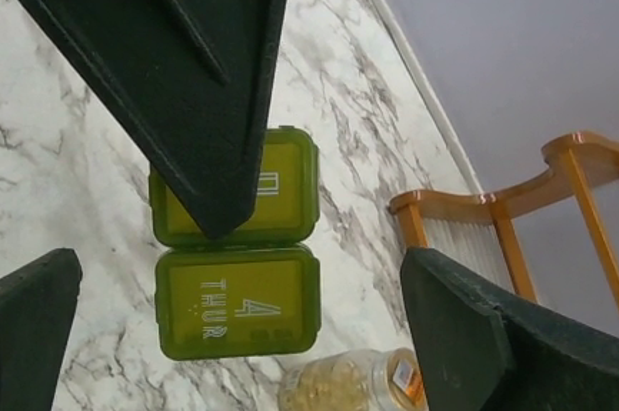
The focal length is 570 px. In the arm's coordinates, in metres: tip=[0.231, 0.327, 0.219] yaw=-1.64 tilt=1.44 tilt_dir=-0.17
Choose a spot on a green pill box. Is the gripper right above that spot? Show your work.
Green pill box: pixel (236, 303)
Where the gripper would land: (240, 257)
Error right in the picture ~ -0.002 m
Error up in the picture ~ -0.014 m
Picture right, in the arm's axes = (cos(yaw), sin(yaw)) = (cos(-1.64), sin(-1.64)) = (-0.069, -0.998)
Picture up, in the arm's axes = (-sin(yaw), cos(yaw)) = (0.998, -0.069)
Move = error right * picture right + error up * picture up = -0.002 * (-0.069, -0.998) + (-0.014) * (0.998, -0.069) = (-0.014, 0.003) m
Target = tip + move = (0.231, 0.327) + (-0.014, 0.003) = (0.217, 0.330) m
Length of the move = sqrt((-0.014)**2 + 0.003**2) = 0.014 m
Lined up (within 0.02 m)? 0.014 < 0.02, so yes
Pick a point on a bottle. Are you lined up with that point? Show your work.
Bottle: pixel (356, 391)
Where the gripper would land: (240, 257)
Error right in the picture ~ 0.176 m
Error up in the picture ~ 0.003 m
Picture right, in the arm's axes = (cos(yaw), sin(yaw)) = (cos(-1.64), sin(-1.64)) = (-0.069, -0.998)
Picture up, in the arm's axes = (-sin(yaw), cos(yaw)) = (0.998, -0.069)
Move = error right * picture right + error up * picture up = 0.176 * (-0.069, -0.998) + 0.003 * (0.998, -0.069) = (-0.009, -0.176) m
Target = tip + move = (0.231, 0.327) + (-0.009, -0.176) = (0.222, 0.151) m
Length of the move = sqrt((-0.009)**2 + (-0.176)**2) = 0.176 m
Lined up (within 0.02 m)? 0.176 >= 0.02, so no
